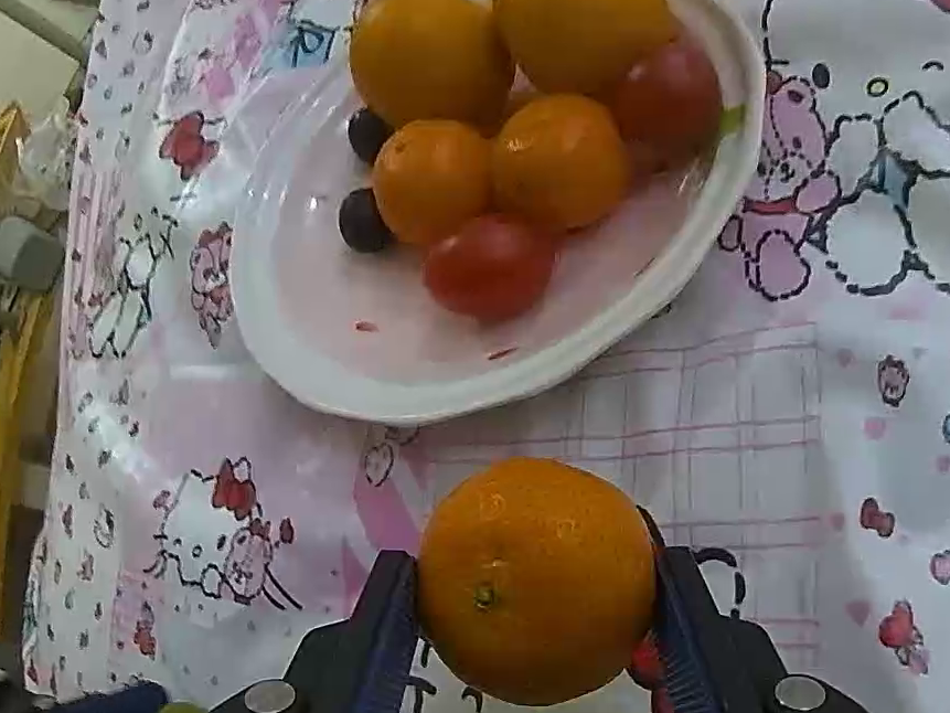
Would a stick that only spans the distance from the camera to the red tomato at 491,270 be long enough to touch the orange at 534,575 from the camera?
yes
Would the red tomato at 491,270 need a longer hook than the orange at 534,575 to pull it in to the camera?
yes
